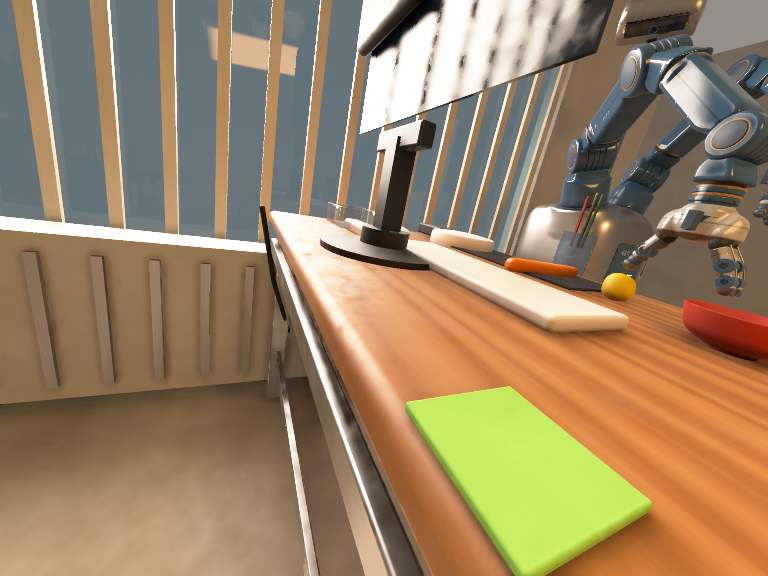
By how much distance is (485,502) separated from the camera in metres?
0.107

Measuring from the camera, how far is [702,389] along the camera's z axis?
25.4cm

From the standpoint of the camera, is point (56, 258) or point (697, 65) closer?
point (697, 65)

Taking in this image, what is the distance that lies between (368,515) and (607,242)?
42.90 inches

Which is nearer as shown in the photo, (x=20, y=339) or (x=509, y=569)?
(x=509, y=569)

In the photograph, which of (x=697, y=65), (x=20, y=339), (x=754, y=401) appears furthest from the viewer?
(x=20, y=339)

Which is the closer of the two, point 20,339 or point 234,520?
point 234,520

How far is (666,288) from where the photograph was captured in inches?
123.86

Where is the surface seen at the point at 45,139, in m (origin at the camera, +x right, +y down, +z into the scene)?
(-0.961, -0.421, 0.815)

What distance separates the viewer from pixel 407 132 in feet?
1.644

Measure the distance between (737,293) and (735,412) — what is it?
1.263ft

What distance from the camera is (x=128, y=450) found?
85.9cm

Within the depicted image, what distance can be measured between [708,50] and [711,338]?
0.552 metres

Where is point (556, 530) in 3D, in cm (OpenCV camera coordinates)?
(6.1, 8.6, 10.2)

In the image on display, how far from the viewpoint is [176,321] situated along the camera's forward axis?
95.0cm

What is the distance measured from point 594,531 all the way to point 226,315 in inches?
43.32

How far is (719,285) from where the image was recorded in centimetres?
45.5

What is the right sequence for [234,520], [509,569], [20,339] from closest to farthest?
1. [509,569]
2. [234,520]
3. [20,339]

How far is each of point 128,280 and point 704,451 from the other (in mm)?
1184

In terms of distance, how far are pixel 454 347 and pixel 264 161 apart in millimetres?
1075

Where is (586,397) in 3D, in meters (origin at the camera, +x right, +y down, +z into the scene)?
(0.144, 0.078, 0.204)

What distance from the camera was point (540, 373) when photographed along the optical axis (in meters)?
0.225

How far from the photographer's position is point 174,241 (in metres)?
0.910
